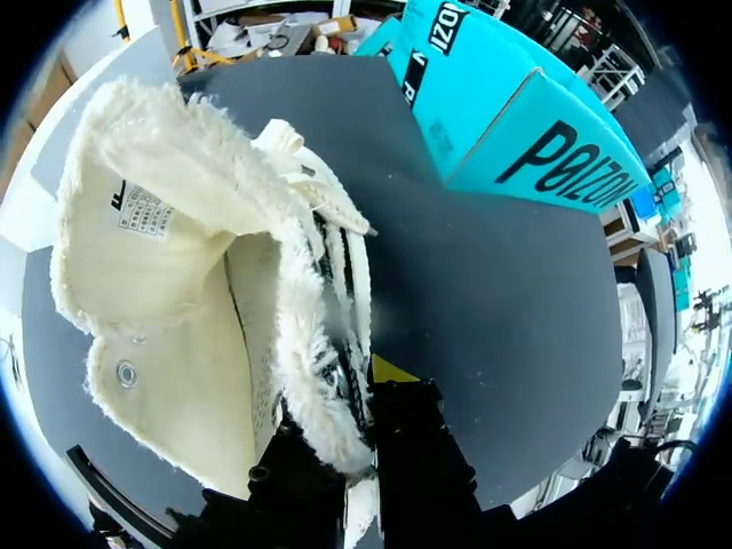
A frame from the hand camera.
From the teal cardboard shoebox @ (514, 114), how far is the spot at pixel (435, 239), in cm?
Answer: The distance is about 12.7cm.
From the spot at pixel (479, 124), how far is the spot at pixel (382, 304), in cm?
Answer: The distance is about 16.1cm.
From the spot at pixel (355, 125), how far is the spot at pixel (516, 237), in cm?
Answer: The distance is about 21.4cm.
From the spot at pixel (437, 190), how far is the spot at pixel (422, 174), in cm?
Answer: The distance is about 2.2cm.
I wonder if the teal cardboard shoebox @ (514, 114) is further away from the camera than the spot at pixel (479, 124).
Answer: No
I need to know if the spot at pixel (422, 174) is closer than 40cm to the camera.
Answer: Yes
